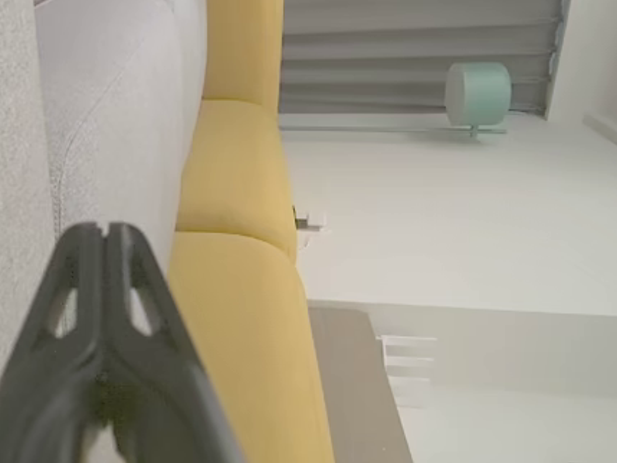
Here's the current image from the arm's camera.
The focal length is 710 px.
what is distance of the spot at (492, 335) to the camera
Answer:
224.7 cm
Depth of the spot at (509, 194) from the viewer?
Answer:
303.2 cm
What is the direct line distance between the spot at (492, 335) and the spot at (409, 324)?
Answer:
23.5 cm
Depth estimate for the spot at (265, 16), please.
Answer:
282.5 cm
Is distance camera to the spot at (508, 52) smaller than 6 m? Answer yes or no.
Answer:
yes
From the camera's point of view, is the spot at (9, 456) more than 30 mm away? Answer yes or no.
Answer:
yes
